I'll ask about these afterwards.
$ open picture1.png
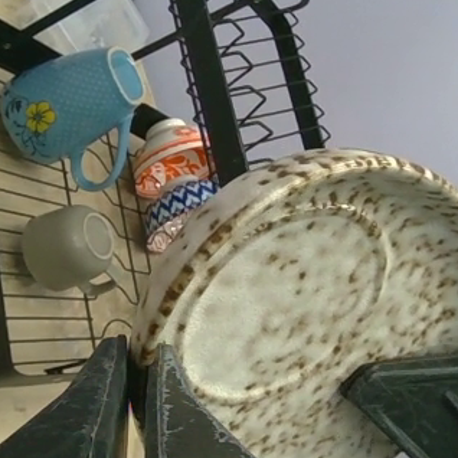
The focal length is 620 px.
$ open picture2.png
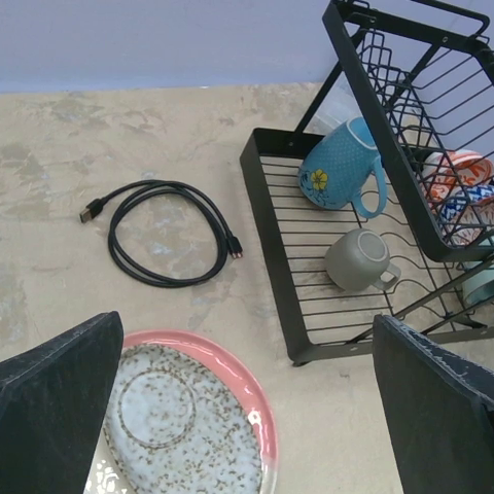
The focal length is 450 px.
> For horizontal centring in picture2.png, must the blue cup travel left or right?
left
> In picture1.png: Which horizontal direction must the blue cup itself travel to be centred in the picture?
right
